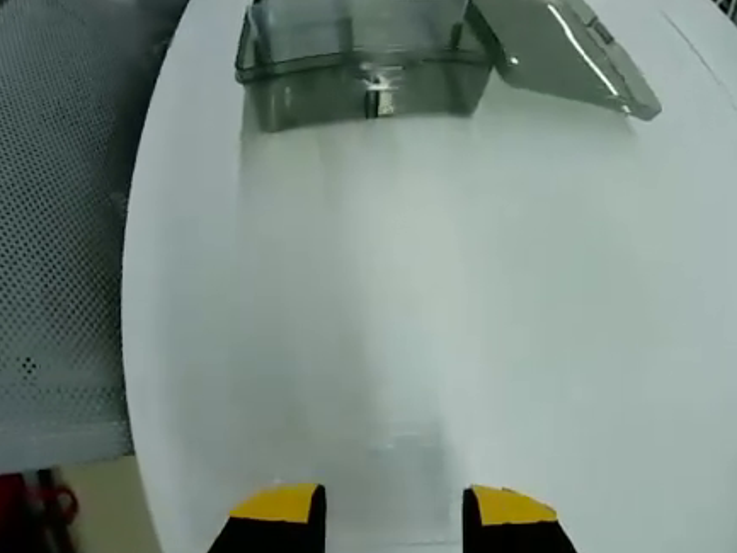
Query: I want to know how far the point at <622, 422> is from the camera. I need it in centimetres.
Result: 13.0 centimetres
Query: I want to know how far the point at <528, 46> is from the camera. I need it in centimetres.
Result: 16.2 centimetres
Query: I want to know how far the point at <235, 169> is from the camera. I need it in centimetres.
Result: 16.7 centimetres
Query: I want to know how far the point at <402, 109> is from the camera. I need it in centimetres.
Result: 16.7 centimetres
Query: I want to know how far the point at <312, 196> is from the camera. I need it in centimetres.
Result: 16.2 centimetres
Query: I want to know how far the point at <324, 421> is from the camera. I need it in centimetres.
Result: 13.4 centimetres
